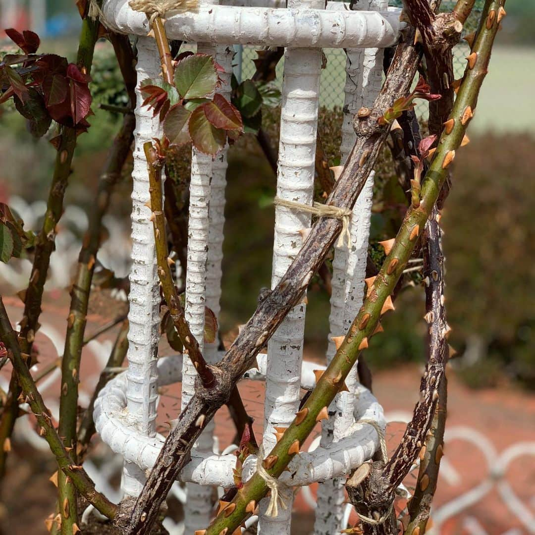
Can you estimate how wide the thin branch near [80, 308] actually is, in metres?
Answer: 0.013m.
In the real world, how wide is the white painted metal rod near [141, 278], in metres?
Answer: 0.017m.
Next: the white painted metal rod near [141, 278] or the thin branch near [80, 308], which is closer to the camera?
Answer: The white painted metal rod.
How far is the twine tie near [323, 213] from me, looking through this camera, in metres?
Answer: 0.683m.
